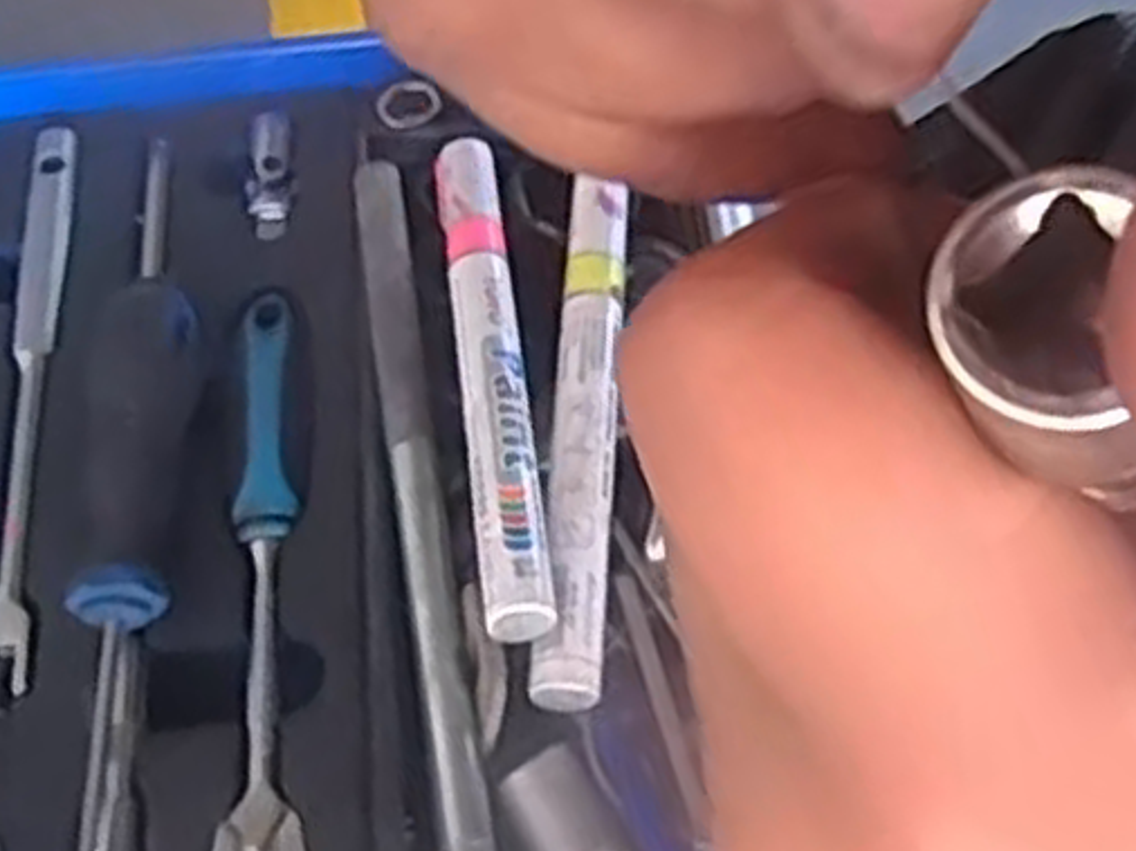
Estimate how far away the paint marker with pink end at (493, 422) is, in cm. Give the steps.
Edges: (461, 138), (522, 645)
Physical span ≈ 12.1 cm
Span in pixels = sqrt((522 - 461)^2 + (645 - 138)^2) = 511 px
Focal length ≈ 1550 px
Distance from the camera = focal length * physical span / span in pixels = 1550 * 12.1 / 511 = 36.7 cm
